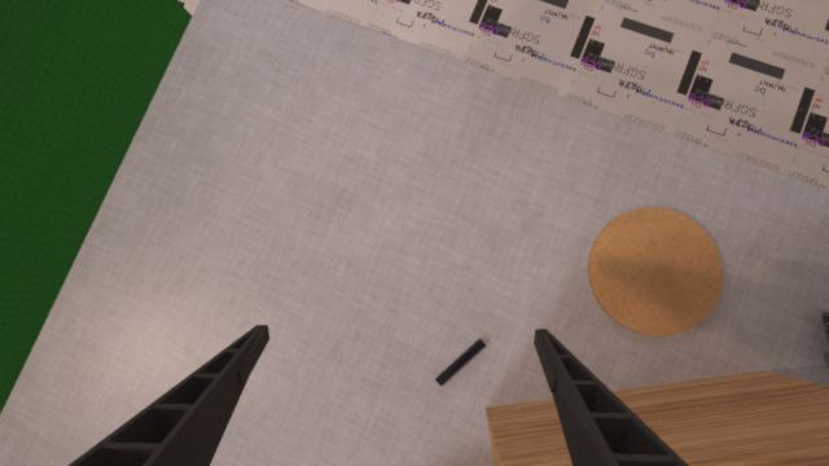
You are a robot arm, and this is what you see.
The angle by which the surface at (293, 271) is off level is 0 degrees.
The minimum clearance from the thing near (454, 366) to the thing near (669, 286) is 9.0 centimeters.
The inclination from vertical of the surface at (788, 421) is 0 degrees.
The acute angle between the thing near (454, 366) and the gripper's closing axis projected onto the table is 42 degrees.
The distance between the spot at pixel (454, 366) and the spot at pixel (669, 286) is 16.9 centimeters.
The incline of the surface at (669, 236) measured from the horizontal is 0 degrees.
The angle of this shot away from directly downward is 9 degrees.
